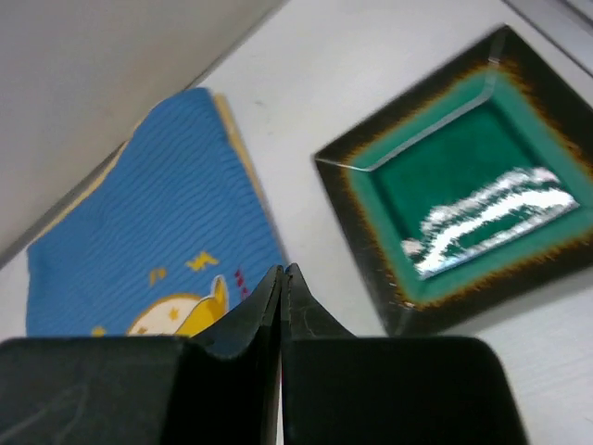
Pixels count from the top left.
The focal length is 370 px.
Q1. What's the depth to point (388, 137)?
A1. Along the camera's viewing axis, point (388, 137) is 33.6 cm out.

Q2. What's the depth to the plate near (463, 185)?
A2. Along the camera's viewing axis, the plate near (463, 185) is 28.8 cm out.

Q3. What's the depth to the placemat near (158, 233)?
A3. Along the camera's viewing axis, the placemat near (158, 233) is 47.8 cm out.

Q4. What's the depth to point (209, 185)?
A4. Along the camera's viewing axis, point (209, 185) is 45.1 cm out.

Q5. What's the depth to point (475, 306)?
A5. Along the camera's viewing axis, point (475, 306) is 26.6 cm out.

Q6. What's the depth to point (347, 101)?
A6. Along the camera's viewing axis, point (347, 101) is 38.1 cm out.

